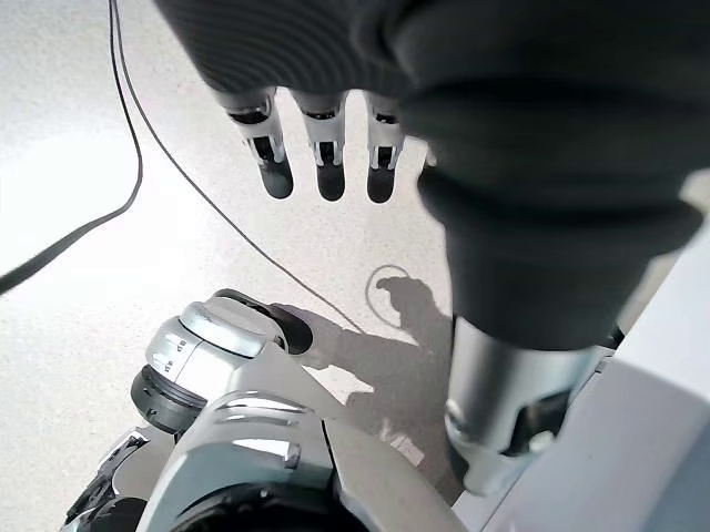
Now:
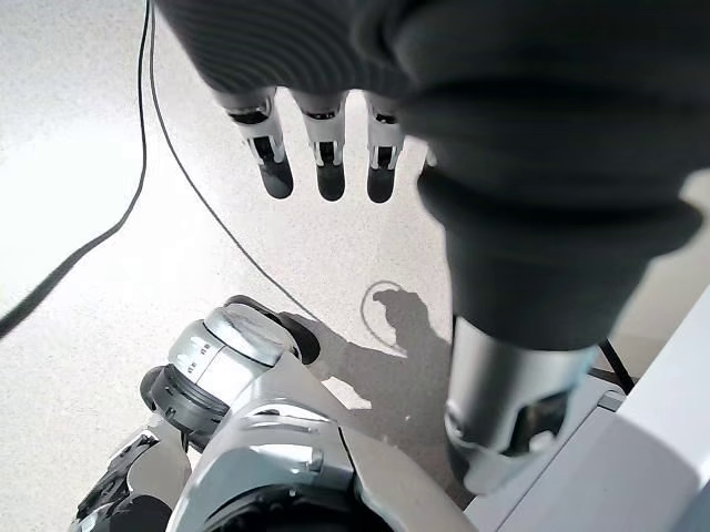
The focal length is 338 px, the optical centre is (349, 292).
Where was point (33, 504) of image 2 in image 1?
[35, 514]
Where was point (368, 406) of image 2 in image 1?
[369, 389]
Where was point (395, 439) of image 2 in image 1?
[396, 421]
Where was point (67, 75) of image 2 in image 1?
[25, 74]
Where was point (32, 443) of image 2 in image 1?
[28, 454]
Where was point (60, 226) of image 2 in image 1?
[33, 231]
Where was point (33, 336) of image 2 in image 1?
[17, 346]
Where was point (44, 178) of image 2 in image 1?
[12, 183]
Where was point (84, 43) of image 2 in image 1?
[40, 39]
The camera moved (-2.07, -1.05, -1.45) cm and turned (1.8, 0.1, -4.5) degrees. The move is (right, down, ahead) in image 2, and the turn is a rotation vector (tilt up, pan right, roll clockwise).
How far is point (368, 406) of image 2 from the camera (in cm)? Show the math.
Match in image 1: (369, 389)
Lens distortion: small
Corrected for the turn = (369, 389) rotated by (-1.8, -0.1, 4.5) degrees = (360, 402)
Parallax in x = 360 - 368 = -8 px, too small to triangulate
Depth by eye: about 69.0 cm
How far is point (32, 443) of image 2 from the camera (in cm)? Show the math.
Match in image 1: (28, 454)
Lens distortion: small
Corrected for the turn = (28, 454) rotated by (-1.8, -0.1, 4.5) degrees = (10, 441)
Parallax in x = 10 - 32 = -22 px
Pixels from centre = 10 - 349 = -339 px
Depth = (focal length * move right - pixels from centre * move ahead) / parallax = (338 * (-2.07) - (-339) * (-1.45)) / (-22) = (-699.66 - 491.55) / (-22) = -1191.21 / (-22) = 54.1 cm
